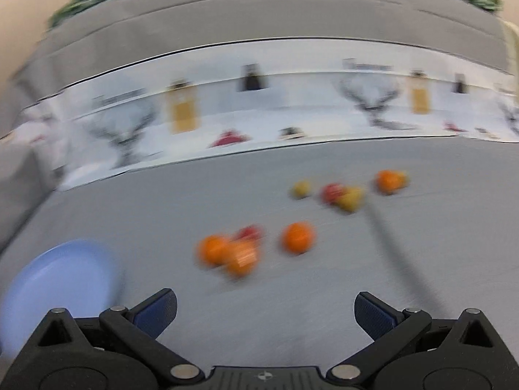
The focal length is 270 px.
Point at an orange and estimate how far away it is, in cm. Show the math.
Pixel: (298, 237)
Edges: (281, 244), (314, 232)
Size in pixels = √((314 − 281)² + (244 − 232)²) = 35 px
True size ≈ 4.5 cm
Distance = focal length × true size ÷ size in pixels = 270 × 4.5 ÷ 35 = 34.7 cm
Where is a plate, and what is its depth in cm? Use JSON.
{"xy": [61, 283], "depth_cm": 29.3}
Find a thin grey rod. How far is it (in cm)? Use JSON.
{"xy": [397, 254], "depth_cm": 32.8}
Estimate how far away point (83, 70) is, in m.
0.47
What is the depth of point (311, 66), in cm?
56.0
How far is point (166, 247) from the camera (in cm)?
36.2
